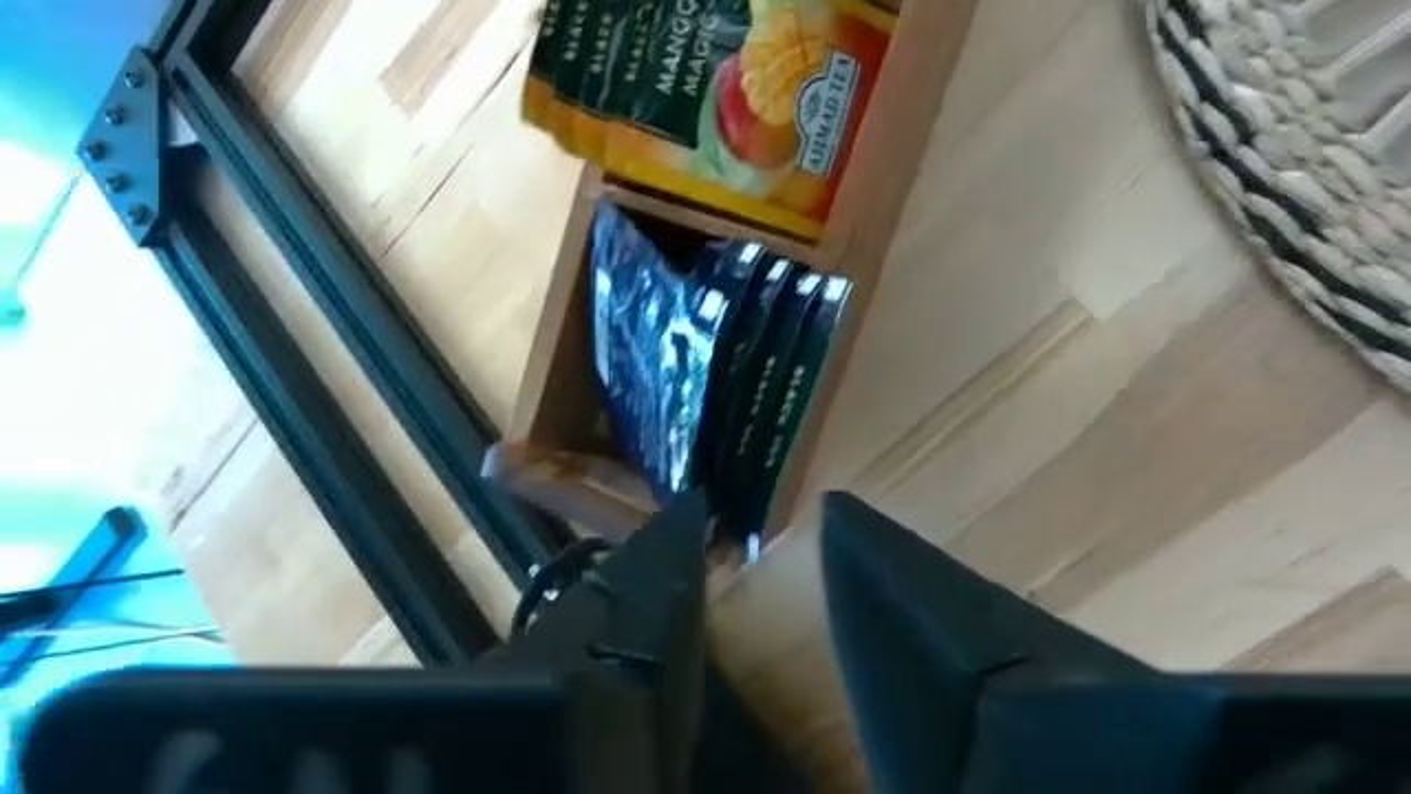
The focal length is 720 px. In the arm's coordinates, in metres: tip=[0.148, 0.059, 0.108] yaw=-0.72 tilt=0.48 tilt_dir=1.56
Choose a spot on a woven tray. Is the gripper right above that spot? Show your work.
Woven tray: at (1286, 69)
Where the gripper would land: (867, 470)
Error right in the picture ≈ 0.103 m
Error up in the picture ≈ 0.101 m
Picture right, in the arm's axes = (cos(yaw), sin(yaw)) = (cos(-0.72), sin(-0.72)) = (0.752, -0.659)
Picture up, in the arm's axes = (-sin(yaw), cos(yaw)) = (0.659, 0.752)
Move = error right * picture right + error up * picture up = 0.103 * (0.752, -0.659) + 0.101 * (0.659, 0.752) = (0.144, 0.008) m
Goal = tip + move = (0.148, 0.059) + (0.144, 0.008) = (0.292, 0.067) m
Distance to move = sqrt(0.144^2 + 0.008^2) = 0.144 m
Lined up (within 0.02 m)? 0.144 >= 0.02, so no
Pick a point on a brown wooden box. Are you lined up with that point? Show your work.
Brown wooden box: at (556, 428)
Where the gripper would land: (867, 470)
Error right in the picture ≈ -0.086 m
Error up in the picture ≈ 0.013 m
Picture right, in the arm's axes = (cos(yaw), sin(yaw)) = (cos(-0.72), sin(-0.72)) = (0.752, -0.659)
Picture up, in the arm's axes = (-sin(yaw), cos(yaw)) = (0.659, 0.752)
Move = error right * picture right + error up * picture up = -0.086 * (0.752, -0.659) + 0.013 * (0.659, 0.752) = (-0.056, 0.066) m
Goal = tip + move = (0.148, 0.059) + (-0.056, 0.066) = (0.092, 0.125) m
Distance to move = sqrt((-0.056)^2 + 0.066^2) = 0.087 m
Lined up (within 0.02 m)? 0.087 >= 0.02, so no
